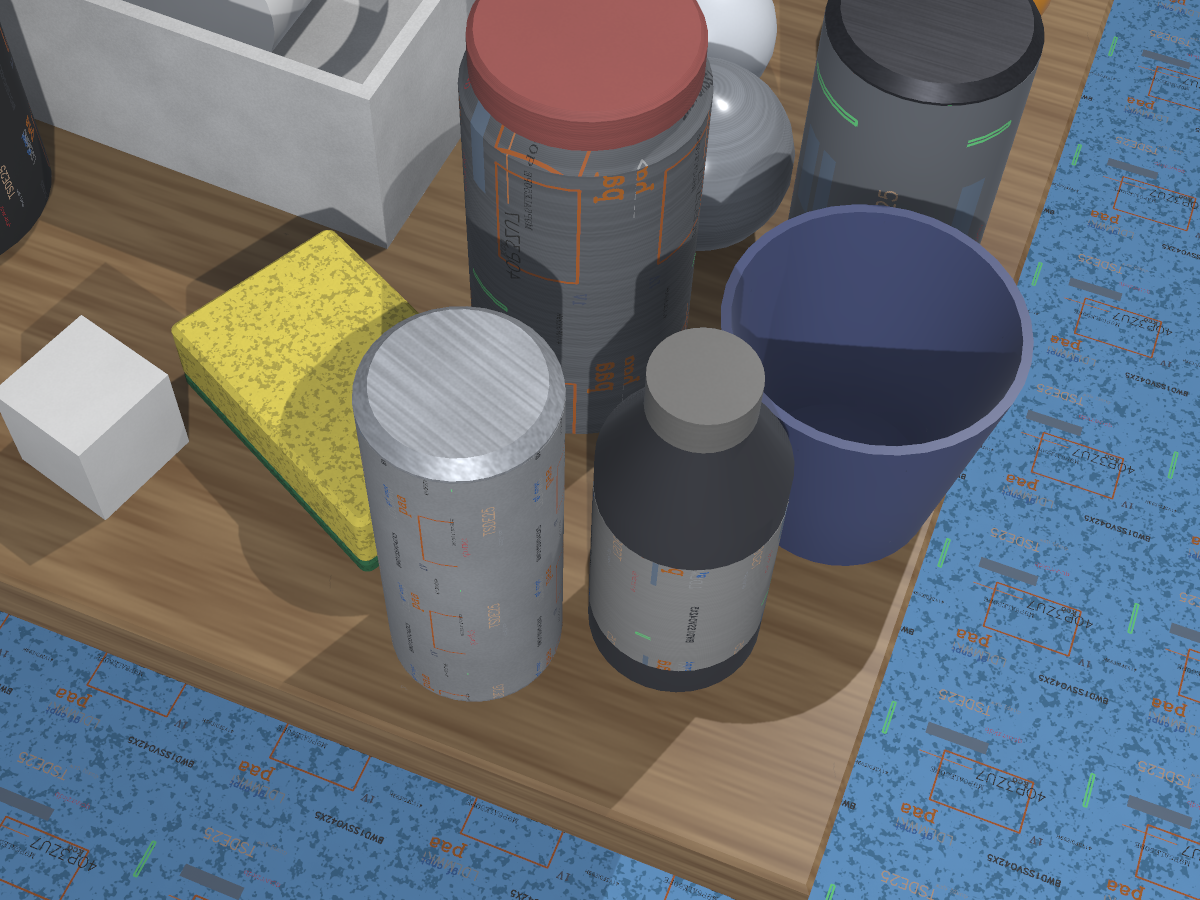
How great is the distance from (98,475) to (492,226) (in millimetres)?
150

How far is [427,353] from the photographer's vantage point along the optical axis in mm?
435

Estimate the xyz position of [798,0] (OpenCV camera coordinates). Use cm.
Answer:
(7.9, -18.0, 69.9)

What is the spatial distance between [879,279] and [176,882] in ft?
3.341

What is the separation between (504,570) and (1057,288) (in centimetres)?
136.9

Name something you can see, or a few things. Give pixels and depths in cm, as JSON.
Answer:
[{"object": "bottle", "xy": [687, 515], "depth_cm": 45.4}, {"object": "jar", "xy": [586, 179], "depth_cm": 47.1}]

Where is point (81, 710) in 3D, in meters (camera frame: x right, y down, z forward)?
(-0.434, 0.218, 1.460)

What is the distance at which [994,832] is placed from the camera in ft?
4.666

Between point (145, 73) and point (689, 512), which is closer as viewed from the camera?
point (689, 512)

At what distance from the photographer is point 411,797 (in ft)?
4.678

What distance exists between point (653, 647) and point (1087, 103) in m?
1.510

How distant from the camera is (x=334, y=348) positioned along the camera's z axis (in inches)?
22.14

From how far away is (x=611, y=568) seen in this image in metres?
0.490

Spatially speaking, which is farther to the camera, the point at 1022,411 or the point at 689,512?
the point at 1022,411

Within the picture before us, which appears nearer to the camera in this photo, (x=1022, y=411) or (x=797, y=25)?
(x=797, y=25)

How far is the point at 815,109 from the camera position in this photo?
0.548m

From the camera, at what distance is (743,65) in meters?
0.631

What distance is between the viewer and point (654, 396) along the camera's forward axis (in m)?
0.436
